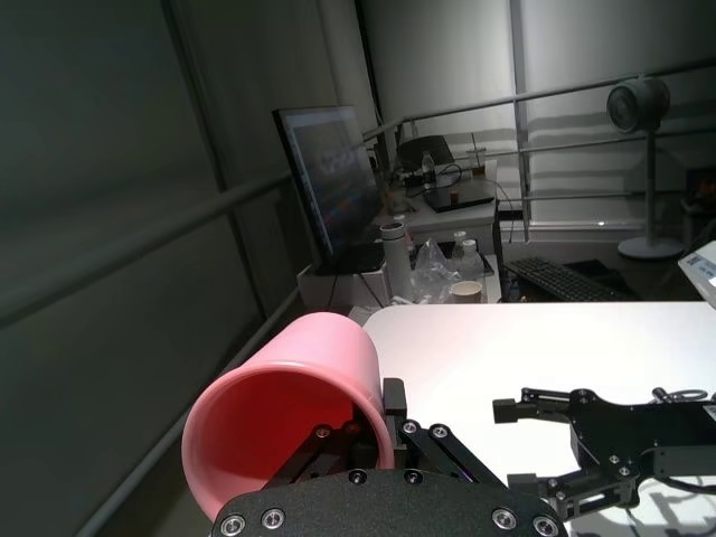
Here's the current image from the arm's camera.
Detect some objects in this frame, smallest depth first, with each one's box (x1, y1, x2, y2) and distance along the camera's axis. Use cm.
1. paper cup: [450, 281, 483, 303]; 98.1 cm
2. gray thermos bottle: [380, 222, 414, 301]; 110.2 cm
3. clear plastic bottle: [459, 239, 487, 302]; 110.7 cm
4. black computer monitor: [273, 106, 381, 264]; 112.0 cm
5. clear plastic bag: [413, 238, 461, 304]; 113.5 cm
6. clear plastic bottle: [451, 230, 467, 270]; 113.8 cm
7. black keyboard: [506, 257, 633, 302]; 117.1 cm
8. white box: [298, 263, 392, 309]; 124.8 cm
9. black laptop: [423, 177, 494, 213]; 167.1 cm
10. clear plastic bottle: [422, 151, 436, 185]; 208.2 cm
11. standing fan: [606, 78, 684, 260]; 218.3 cm
12. black chair: [397, 135, 454, 172]; 267.0 cm

